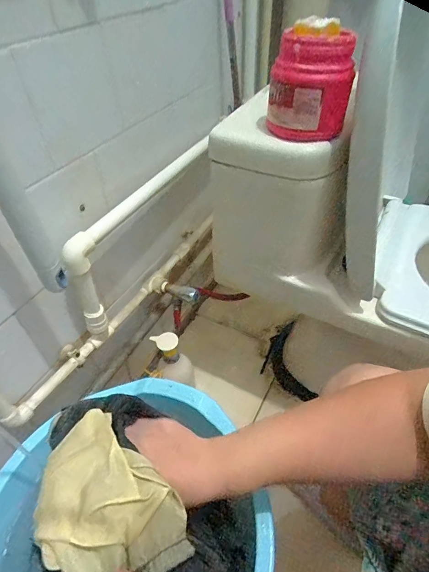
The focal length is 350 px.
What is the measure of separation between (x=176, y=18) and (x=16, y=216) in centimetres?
63.6

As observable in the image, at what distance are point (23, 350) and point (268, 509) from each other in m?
0.421

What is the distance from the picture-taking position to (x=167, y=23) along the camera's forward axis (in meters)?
0.773

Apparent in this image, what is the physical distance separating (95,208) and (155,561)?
52.6 cm

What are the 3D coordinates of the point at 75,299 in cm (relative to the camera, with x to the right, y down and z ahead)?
(-24.1, 2.3, 60.7)

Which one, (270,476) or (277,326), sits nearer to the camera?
(270,476)

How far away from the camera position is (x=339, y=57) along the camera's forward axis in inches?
16.85

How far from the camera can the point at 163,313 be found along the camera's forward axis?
2.687ft

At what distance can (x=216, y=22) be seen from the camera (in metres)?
0.752

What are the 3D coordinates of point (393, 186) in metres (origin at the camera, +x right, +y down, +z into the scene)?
(0.356, -0.199, 0.698)

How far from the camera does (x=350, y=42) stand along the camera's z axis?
1.251 feet

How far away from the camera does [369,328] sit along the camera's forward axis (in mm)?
564

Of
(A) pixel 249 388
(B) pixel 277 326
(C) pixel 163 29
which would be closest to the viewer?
(C) pixel 163 29

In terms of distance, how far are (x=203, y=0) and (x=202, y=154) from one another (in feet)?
1.491

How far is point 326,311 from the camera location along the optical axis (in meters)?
0.598

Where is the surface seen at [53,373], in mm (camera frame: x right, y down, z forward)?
(-279, 151, 609)

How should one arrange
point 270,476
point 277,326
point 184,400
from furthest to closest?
point 277,326
point 184,400
point 270,476

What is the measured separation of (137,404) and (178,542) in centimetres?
18.0

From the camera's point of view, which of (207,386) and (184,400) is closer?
(184,400)

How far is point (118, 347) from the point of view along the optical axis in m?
0.778

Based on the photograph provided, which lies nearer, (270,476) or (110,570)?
(110,570)

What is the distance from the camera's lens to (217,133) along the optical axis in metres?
0.488

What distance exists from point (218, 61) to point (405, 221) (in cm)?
55.1
